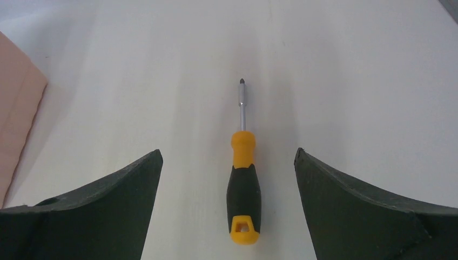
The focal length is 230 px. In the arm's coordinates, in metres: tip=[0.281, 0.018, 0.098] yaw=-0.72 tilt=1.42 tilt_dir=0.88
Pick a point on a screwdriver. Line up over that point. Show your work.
Screwdriver: at (243, 190)
Spot straight below the gripper: (244, 183)
Offset right in the picture ≈ 0.000 m
Offset up in the picture ≈ -0.006 m
Picture right, in the arm's axes = (cos(yaw), sin(yaw)) = (cos(-0.72), sin(-0.72)) = (0.752, -0.659)
Picture up, in the arm's axes = (-sin(yaw), cos(yaw)) = (0.659, 0.752)
Move = offset right * picture right + offset up * picture up = 0.000 * (0.752, -0.659) + (-0.006) * (0.659, 0.752) = (-0.004, -0.005) m
Goal = tip + move = (0.281, 0.018) + (-0.004, -0.005) = (0.277, 0.013) m
Length of the move = sqrt((-0.004)^2 + (-0.005)^2) = 0.006 m
Lined up to begin with (within 0.02 m)? 0.006 < 0.02, so yes
